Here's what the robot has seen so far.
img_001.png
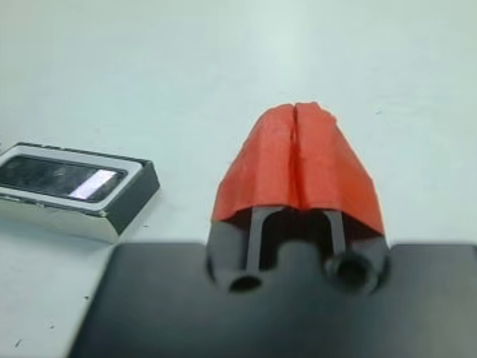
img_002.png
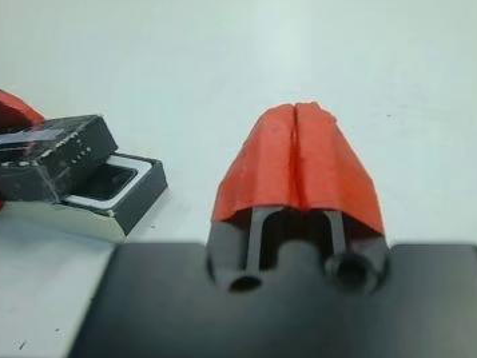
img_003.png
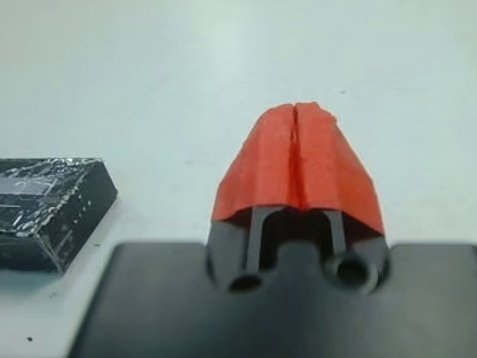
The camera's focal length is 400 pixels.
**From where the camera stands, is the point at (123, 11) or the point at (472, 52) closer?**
The point at (472, 52), I think.

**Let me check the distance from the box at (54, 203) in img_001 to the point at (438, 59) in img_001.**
Best guess: 13.8 inches.

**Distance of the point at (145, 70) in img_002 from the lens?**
About 16.2 inches from the camera.

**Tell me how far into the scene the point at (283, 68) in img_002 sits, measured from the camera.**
About 15.0 inches from the camera.

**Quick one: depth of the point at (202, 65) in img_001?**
I'd say 16.5 inches.

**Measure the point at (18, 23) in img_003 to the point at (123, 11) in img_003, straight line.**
That's roughly 5.8 inches.

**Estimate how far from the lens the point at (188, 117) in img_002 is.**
About 12.9 inches from the camera.

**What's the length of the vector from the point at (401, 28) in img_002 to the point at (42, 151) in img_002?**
15.6 inches or so.

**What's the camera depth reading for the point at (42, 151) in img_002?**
The camera is 8.8 inches from the point at (42, 151) in img_002.

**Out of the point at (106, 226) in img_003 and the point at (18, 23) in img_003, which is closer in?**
That would be the point at (106, 226) in img_003.

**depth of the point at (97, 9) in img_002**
Estimated at 23.6 inches.

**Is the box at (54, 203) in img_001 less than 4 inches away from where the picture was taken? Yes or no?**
No.

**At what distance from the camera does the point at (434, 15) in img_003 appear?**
Maybe 15.1 inches.

